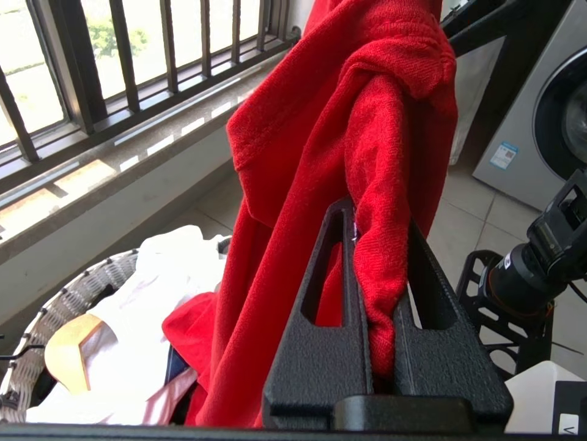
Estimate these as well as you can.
what is distance of the spot at <68, 247> to the camera
Answer in a sentence. From where the picture was taken, the spot at <68, 247> is about 91.3 cm away.
closest to cam between the laundry basket at <43, 318> and the spot at <56, 250>? Answer in a sentence. Of the spot at <56, 250> and the laundry basket at <43, 318>, the one nearer the lens is the laundry basket at <43, 318>.
Where along the depth axis is the white garment at <153, 276>, counting from the camera? Answer in a sentence. The z-distance from the camera to the white garment at <153, 276> is 67.8 cm.
From the camera's point of view, is the spot at <497, 144> more than 60 cm away? True or false? true
